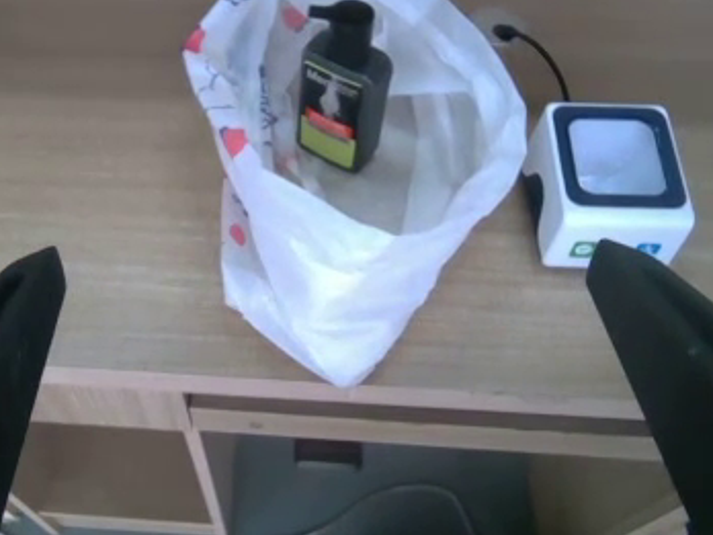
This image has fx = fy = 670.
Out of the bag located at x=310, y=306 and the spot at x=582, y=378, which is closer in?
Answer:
The bag located at x=310, y=306
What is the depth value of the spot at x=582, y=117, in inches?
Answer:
21.0 inches
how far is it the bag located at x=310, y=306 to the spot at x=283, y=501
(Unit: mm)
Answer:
784 millimetres
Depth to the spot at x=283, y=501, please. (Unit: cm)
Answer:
109.1 centimetres
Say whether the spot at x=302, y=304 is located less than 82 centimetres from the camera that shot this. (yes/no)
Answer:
Yes
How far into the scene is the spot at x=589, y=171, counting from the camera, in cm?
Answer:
51.3 centimetres
